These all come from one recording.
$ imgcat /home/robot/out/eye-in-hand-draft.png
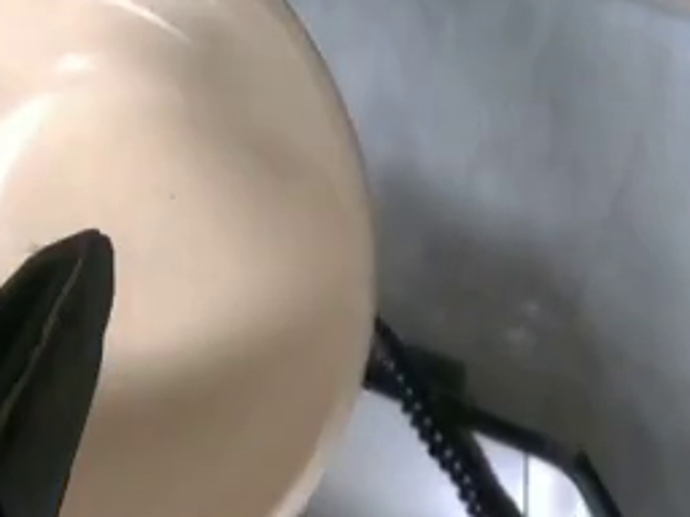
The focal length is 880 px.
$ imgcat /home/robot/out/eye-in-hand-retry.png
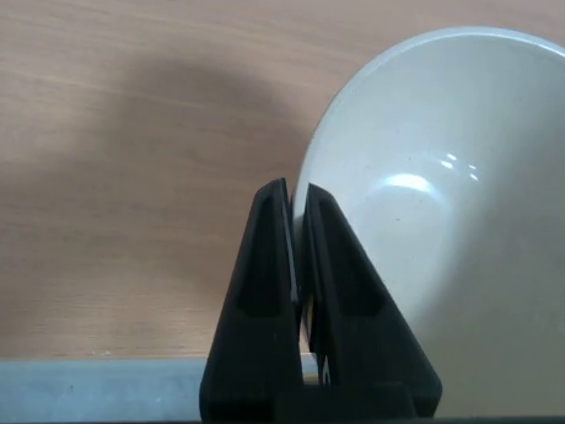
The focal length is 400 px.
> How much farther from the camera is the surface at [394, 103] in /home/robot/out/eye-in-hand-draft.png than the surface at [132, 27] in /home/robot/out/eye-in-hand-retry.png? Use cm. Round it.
50 cm
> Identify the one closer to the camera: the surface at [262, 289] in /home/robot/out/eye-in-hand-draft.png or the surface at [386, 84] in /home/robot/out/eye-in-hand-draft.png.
the surface at [262, 289] in /home/robot/out/eye-in-hand-draft.png
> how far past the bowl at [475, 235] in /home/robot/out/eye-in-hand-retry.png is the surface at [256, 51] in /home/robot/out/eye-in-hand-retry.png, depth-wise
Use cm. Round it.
about 8 cm
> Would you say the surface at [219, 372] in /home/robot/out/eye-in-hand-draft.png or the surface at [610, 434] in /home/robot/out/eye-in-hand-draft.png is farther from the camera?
the surface at [610, 434] in /home/robot/out/eye-in-hand-draft.png
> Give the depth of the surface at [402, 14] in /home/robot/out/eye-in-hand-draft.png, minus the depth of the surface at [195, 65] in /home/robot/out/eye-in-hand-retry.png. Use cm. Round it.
49 cm
